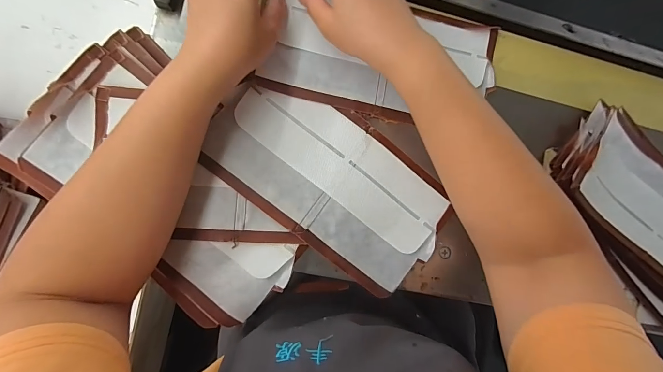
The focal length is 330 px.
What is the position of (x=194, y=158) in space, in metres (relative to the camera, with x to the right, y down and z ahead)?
(-0.113, -0.023, 0.276)

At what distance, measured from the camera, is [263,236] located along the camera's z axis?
299mm

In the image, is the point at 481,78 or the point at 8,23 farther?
the point at 8,23

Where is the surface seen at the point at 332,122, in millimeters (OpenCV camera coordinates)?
(1, -61, 319)

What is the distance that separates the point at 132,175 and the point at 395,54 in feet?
0.704

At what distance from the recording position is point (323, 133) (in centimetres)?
31.7

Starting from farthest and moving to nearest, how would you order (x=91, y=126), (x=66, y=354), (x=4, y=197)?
(x=4, y=197)
(x=91, y=126)
(x=66, y=354)

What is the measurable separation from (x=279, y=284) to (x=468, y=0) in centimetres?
33.8

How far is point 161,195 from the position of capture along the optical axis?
262 mm

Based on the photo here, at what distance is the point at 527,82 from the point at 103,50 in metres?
0.399

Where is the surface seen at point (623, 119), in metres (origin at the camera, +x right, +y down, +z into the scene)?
(0.306, -0.070, 0.351)

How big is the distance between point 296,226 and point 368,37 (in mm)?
167

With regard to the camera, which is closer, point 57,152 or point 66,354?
point 66,354

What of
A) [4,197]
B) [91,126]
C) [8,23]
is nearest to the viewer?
[91,126]

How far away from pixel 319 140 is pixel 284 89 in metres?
0.058

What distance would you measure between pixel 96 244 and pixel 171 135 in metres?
0.094

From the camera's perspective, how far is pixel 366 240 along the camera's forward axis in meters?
0.319

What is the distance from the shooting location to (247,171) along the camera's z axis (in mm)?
297

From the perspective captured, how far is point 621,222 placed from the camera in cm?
33.7

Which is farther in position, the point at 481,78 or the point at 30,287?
the point at 481,78

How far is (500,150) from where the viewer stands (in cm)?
25.8

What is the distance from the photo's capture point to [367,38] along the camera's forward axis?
26.1 centimetres

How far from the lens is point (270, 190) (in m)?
0.300
